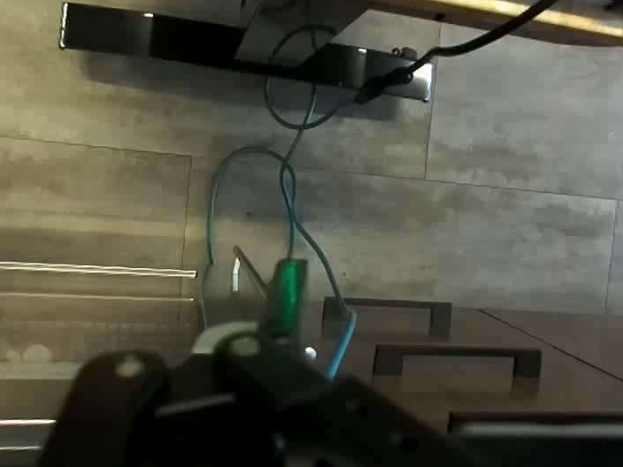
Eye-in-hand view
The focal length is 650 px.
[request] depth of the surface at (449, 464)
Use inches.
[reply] 3.1
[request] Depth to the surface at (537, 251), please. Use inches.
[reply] 46.0
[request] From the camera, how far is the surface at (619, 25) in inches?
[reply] 20.2
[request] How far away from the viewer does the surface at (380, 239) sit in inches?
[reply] 43.6
